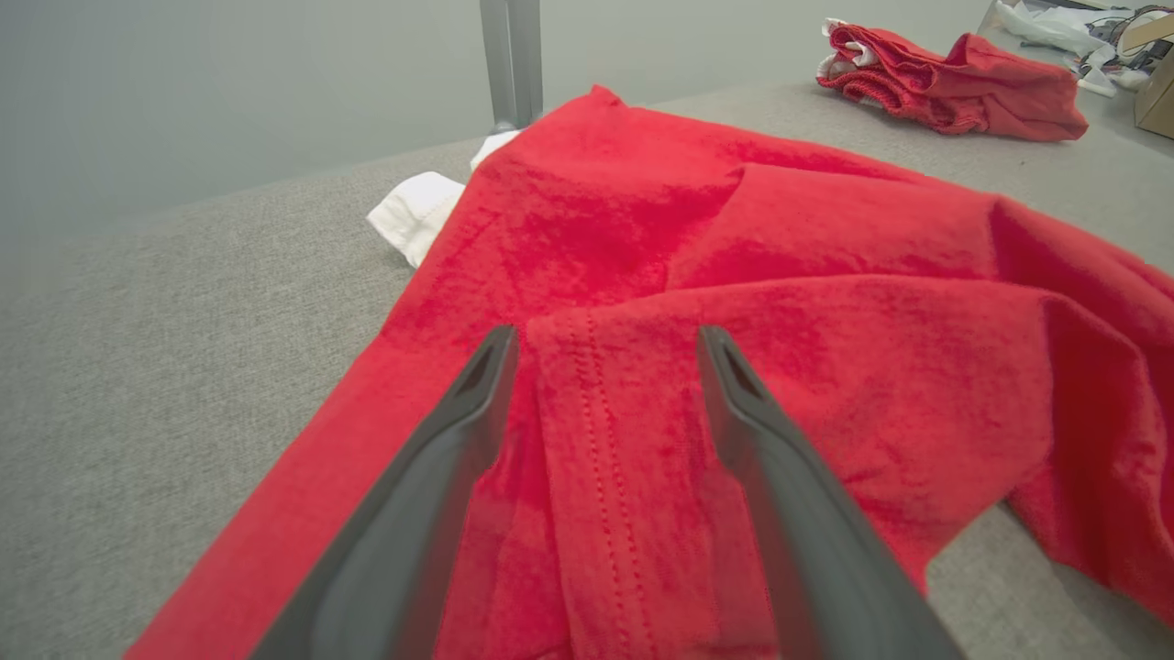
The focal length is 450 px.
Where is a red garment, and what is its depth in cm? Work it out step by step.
Location: (984, 90)
Opposite edges: (949, 133), (957, 39)
Span in the image = √((957 − 949)² + (133 − 39)²) = 94 px
Actual span ≈ 6.1 cm
Depth = focal length × actual span ÷ span in the image = 450 × 6.1 ÷ 94 = 29.2 cm
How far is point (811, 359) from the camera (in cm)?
11.2
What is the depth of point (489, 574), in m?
0.101
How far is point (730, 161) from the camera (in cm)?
17.1
